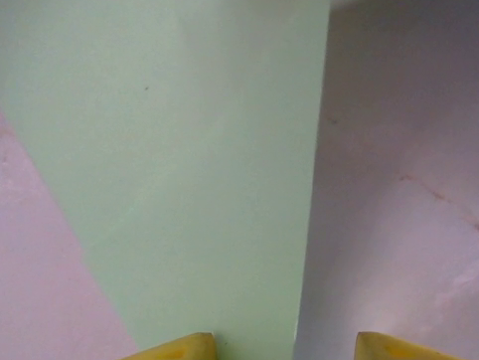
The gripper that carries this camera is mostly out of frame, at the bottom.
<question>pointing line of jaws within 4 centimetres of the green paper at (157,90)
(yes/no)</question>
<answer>No</answer>
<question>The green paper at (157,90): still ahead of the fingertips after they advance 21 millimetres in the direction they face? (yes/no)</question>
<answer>Yes</answer>
